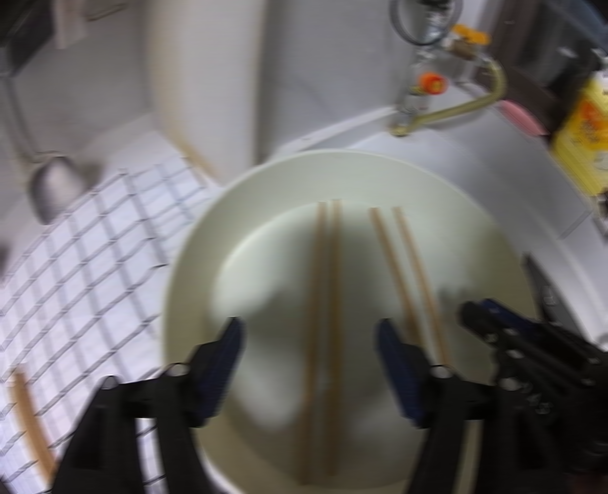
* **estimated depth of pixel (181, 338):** 12.9 centimetres
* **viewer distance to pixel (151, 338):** 17.6 centimetres
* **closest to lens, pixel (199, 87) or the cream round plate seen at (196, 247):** the cream round plate seen at (196, 247)
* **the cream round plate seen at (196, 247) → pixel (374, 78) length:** 32.3 centimetres
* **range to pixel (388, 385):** 16.0 centimetres
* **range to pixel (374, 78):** 28.8 centimetres
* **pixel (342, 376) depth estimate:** 16.1 centimetres
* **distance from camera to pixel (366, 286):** 20.2 centimetres
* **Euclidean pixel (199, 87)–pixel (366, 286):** 24.2 centimetres
